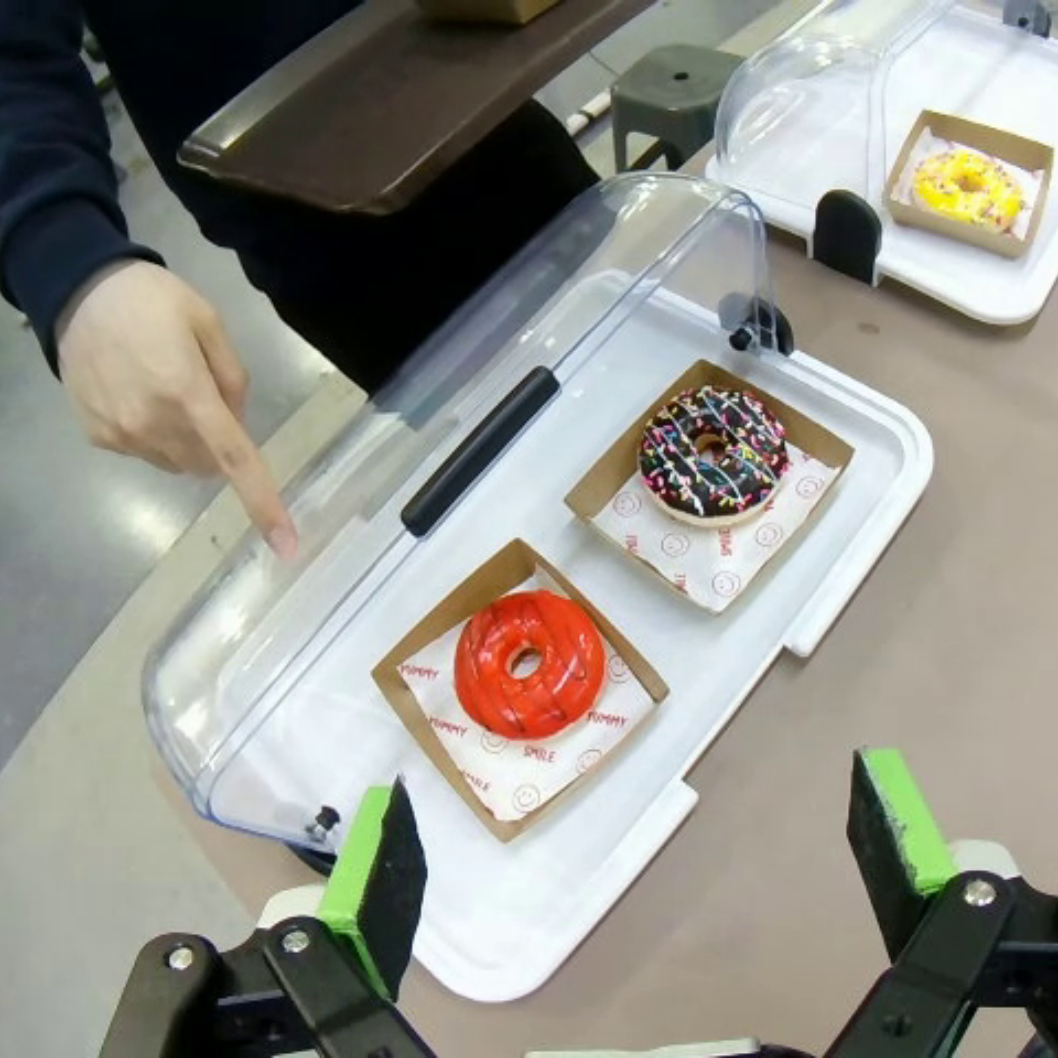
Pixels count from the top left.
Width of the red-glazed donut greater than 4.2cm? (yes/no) Yes
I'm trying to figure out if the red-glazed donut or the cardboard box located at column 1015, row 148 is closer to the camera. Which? The red-glazed donut
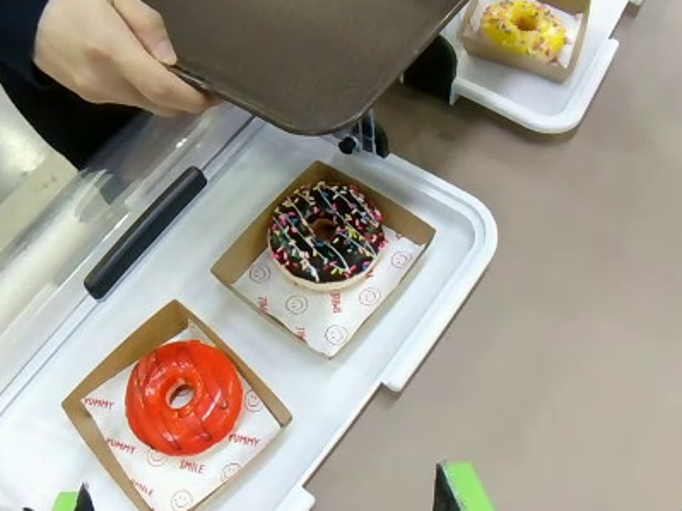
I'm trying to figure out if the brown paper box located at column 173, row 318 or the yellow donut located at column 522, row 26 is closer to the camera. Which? The brown paper box
